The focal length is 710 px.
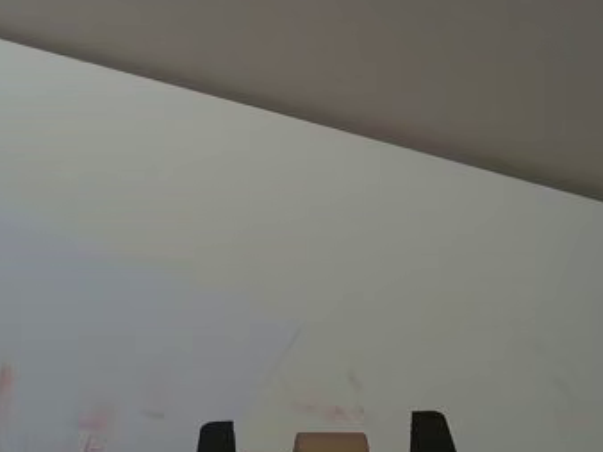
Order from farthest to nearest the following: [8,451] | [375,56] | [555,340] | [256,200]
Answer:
[375,56]
[256,200]
[555,340]
[8,451]

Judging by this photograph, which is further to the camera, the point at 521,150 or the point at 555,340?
the point at 521,150

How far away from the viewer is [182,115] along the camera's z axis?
382 millimetres

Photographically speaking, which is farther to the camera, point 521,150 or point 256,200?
point 521,150

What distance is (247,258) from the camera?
0.993 ft

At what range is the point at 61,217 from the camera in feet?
1.01

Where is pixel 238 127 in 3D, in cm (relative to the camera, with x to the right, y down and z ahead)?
(-3.4, -5.2, 37.8)

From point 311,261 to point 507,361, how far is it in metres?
0.09

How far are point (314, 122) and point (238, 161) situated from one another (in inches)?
2.63

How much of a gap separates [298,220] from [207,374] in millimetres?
99

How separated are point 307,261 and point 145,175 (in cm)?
9.3

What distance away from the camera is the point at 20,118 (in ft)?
1.19

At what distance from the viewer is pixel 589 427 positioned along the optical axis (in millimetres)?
254

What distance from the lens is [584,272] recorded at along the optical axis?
321 millimetres

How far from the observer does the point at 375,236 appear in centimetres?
32.3

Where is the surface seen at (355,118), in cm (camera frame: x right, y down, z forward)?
(3.0, -5.9, 39.4)

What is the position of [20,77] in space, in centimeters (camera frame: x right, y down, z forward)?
(-15.6, -8.2, 39.5)

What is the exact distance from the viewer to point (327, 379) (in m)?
0.26

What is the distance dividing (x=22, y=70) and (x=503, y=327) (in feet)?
0.97

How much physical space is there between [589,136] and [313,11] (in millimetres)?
154

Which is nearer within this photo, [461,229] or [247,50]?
[461,229]

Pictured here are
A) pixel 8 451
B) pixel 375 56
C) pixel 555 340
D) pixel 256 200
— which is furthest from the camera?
pixel 375 56

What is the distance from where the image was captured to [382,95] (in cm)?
38.0
